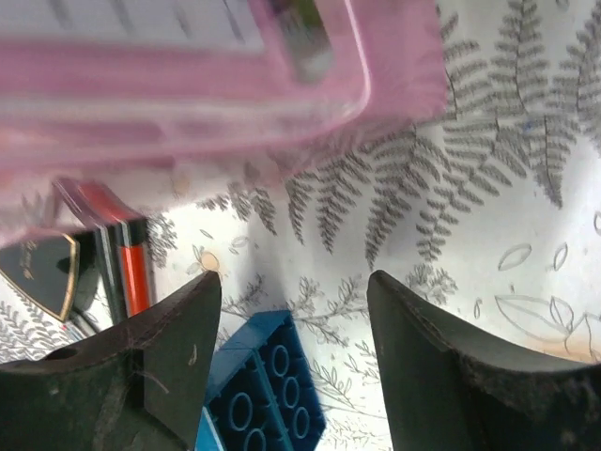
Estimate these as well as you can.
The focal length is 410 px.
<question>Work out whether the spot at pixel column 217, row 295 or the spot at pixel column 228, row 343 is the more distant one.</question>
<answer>The spot at pixel column 228, row 343.</answer>
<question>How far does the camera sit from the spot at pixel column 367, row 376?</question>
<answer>About 7.0 in.</answer>
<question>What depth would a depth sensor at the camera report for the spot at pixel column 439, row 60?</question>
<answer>About 5.0 in.</answer>
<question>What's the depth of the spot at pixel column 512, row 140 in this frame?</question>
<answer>About 5.1 in.</answer>
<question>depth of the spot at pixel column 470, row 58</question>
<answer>About 5.0 in.</answer>
